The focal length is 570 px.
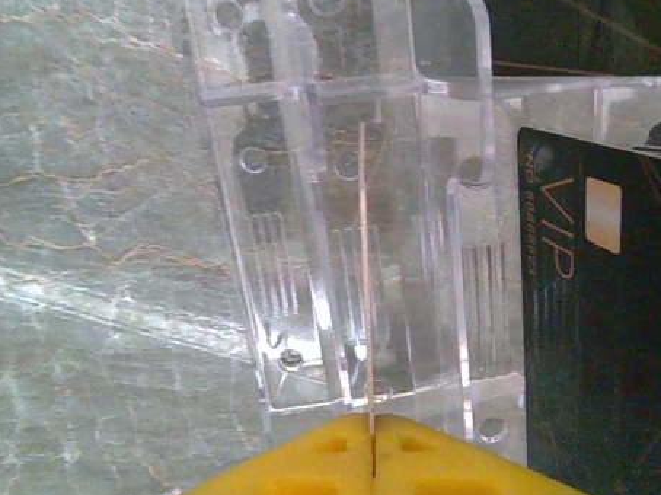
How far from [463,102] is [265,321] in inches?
3.34

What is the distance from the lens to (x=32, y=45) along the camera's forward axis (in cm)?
14.5

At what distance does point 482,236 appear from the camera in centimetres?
16.1

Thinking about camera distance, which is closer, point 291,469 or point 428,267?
point 291,469

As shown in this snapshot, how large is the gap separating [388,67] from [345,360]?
0.288 ft

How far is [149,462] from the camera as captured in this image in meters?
0.189

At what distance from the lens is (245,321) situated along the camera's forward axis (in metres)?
0.172

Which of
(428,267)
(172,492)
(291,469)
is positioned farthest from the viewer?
(172,492)

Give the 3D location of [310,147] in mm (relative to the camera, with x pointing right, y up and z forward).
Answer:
(-5, 27, 154)

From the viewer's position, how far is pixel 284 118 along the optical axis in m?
0.151

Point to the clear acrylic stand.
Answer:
(326, 102)

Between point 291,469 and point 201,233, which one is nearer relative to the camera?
point 291,469

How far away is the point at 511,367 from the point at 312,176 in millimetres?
87

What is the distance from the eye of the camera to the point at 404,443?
82mm

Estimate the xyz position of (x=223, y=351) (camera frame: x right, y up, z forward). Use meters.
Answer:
(-0.032, -0.031, 0.175)

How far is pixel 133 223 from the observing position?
0.161 meters

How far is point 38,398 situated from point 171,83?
0.105 metres

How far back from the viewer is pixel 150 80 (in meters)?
0.148

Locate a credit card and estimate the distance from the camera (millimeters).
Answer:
(369, 277), 162 millimeters
